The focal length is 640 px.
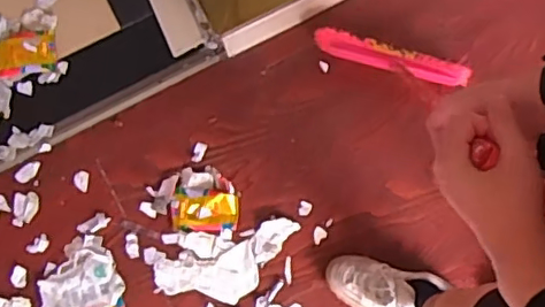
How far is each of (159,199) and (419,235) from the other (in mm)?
542

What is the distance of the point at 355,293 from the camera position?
1254mm

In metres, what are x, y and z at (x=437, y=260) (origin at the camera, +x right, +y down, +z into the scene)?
(0.335, 0.217, 1.302)

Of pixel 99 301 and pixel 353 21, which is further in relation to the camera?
pixel 353 21

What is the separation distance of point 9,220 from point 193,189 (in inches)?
15.12

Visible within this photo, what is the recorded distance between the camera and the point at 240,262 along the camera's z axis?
1306mm

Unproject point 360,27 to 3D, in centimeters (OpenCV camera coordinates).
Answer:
(19.6, -28.1, 142.6)

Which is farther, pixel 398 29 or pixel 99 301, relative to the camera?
pixel 398 29

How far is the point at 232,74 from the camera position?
54.32 inches

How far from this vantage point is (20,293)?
127.6cm

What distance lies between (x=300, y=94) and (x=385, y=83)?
18.4cm

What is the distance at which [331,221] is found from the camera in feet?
4.39

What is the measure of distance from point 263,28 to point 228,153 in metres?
0.28

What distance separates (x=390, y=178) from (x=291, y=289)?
0.31 m

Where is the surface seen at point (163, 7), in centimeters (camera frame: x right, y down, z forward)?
(-23.9, -32.1, 140.7)

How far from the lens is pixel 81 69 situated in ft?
4.60

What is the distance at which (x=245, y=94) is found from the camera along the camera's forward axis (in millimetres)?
1377

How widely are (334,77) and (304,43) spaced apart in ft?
0.33

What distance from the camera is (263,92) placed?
4.533 feet

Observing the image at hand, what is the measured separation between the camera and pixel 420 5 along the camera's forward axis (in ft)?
4.71
